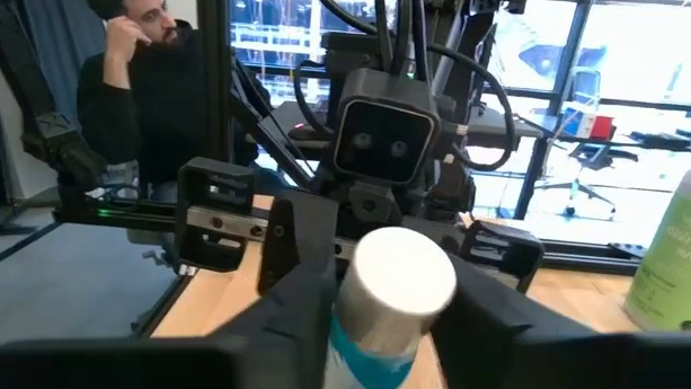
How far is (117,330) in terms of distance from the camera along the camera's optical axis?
141.5 cm

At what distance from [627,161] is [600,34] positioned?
1.111m

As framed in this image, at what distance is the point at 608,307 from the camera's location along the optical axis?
0.508 meters

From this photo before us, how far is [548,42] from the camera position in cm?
319.6

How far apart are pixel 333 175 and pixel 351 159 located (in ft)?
0.041

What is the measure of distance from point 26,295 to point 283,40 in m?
2.619

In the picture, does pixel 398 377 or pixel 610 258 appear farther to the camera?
pixel 610 258

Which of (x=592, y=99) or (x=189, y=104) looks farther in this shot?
(x=592, y=99)

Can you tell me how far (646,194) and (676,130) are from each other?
3.333 ft

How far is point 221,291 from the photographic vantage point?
0.471 m

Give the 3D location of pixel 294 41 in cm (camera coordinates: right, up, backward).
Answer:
(-45.1, 136.3, -324.0)

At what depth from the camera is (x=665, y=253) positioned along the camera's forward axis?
44.3 cm

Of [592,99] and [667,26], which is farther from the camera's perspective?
[667,26]

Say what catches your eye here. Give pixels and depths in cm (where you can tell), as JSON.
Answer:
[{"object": "round white cap", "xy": [401, 277], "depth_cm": 8.0}, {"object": "seated person", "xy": [136, 93]}]

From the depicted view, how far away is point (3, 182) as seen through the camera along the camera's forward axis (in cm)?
211.4

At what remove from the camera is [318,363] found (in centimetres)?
7.5

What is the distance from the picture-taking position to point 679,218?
1.413ft

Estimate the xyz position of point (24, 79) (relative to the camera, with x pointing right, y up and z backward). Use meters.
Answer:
(-0.465, 0.166, -0.524)
